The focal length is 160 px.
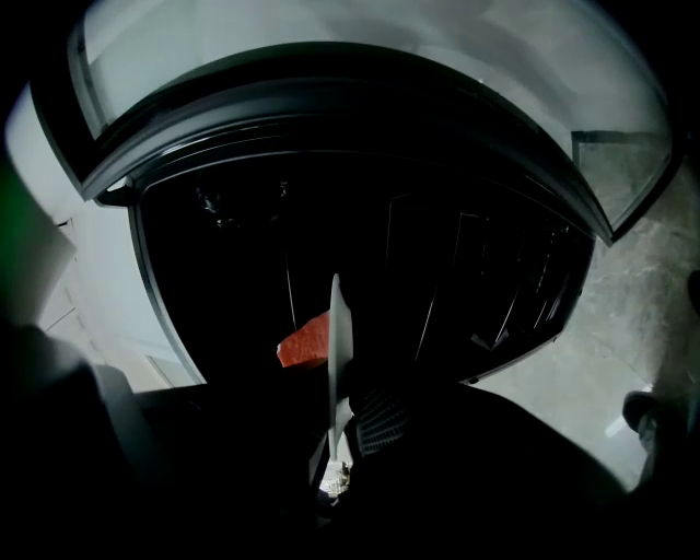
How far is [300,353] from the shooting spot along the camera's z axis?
5.53 inches

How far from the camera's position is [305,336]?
148mm
